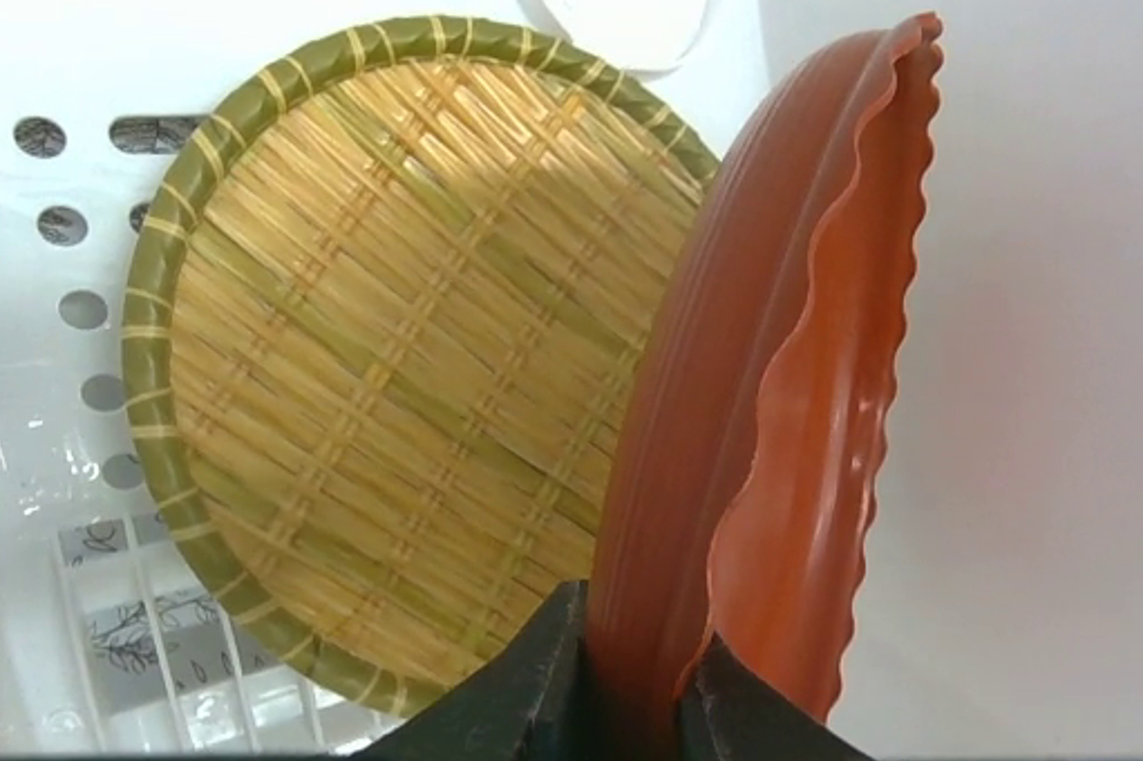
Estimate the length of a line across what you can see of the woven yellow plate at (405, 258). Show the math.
Actual span ~ 16.2 cm
Edges: (283, 659), (483, 21)
Apparent span = sqrt((483 - 283)**2 + (659 - 21)**2) = 669 px
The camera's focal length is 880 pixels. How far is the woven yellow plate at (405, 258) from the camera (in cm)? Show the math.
Depth = focal length * actual span / apparent span = 880 * 16.2 / 669 = 21.3 cm
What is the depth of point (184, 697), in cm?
21.0
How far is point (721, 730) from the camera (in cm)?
8.5
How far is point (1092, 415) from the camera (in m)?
0.218
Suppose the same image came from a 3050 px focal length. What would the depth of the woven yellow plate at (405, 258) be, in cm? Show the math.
Depth = focal length * actual span / apparent span = 3050 * 16.2 / 669 = 73.9 cm
